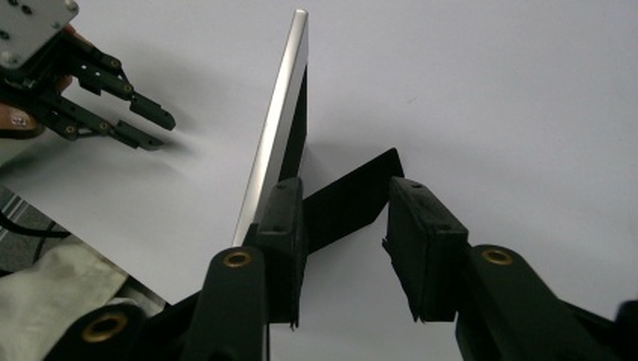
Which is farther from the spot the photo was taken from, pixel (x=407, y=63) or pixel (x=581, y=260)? pixel (x=407, y=63)
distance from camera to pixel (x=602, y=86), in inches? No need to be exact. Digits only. 11
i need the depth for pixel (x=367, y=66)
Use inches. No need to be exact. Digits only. 13
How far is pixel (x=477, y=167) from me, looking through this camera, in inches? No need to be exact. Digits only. 11
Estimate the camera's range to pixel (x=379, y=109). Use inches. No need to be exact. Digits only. 12
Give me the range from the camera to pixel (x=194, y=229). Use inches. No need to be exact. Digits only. 12
